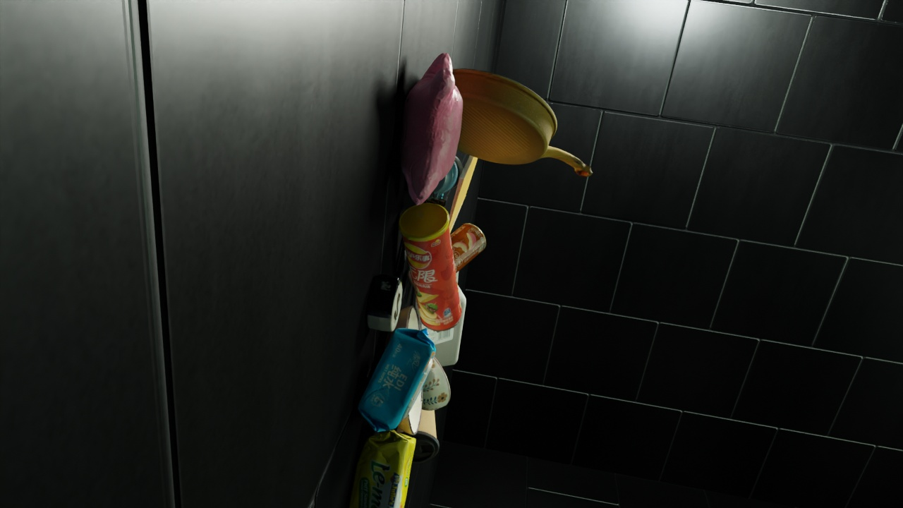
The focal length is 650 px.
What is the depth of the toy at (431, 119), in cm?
81.3
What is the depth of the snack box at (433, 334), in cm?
124.6
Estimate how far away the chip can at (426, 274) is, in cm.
96.8
